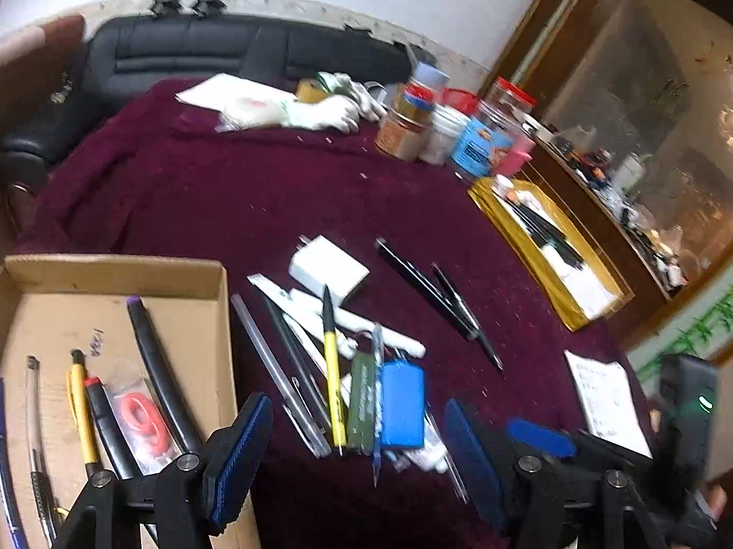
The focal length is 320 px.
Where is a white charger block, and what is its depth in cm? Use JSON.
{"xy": [318, 266], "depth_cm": 27.2}
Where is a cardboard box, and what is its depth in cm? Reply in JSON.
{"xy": [90, 306], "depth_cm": 18.3}
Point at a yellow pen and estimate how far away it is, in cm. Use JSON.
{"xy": [330, 341], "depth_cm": 23.9}
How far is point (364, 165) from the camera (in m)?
0.462
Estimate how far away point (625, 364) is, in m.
0.437
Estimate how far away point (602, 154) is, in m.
0.934
